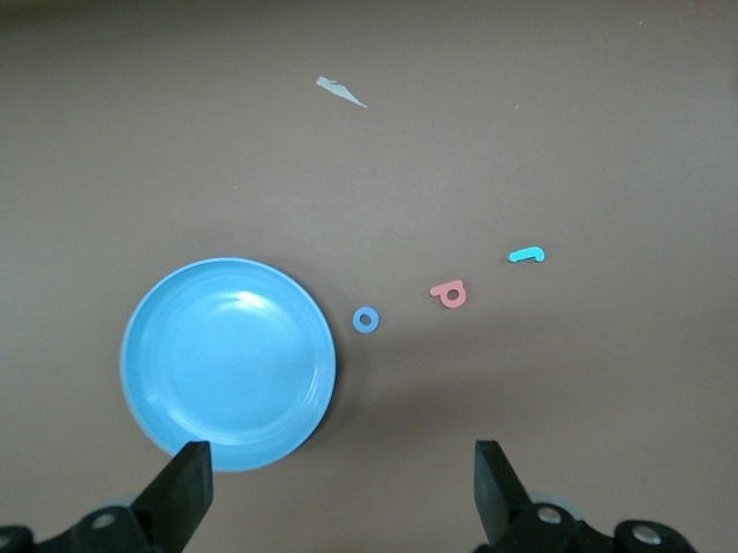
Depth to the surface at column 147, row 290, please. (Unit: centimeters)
43.1 cm from the camera.
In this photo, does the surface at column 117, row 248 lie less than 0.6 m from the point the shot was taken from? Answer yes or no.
Yes
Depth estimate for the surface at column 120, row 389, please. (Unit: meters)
The camera is 0.434 m from the surface at column 120, row 389.
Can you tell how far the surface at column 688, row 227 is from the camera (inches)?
I'd estimate 17.0 in.
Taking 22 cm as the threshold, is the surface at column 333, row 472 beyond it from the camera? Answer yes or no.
Yes
